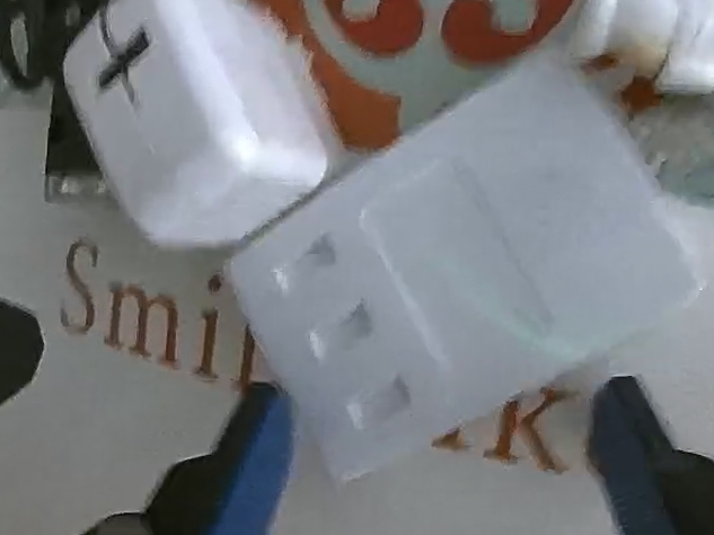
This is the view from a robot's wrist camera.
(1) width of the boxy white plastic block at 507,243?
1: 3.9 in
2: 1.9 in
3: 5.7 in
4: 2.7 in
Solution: 2
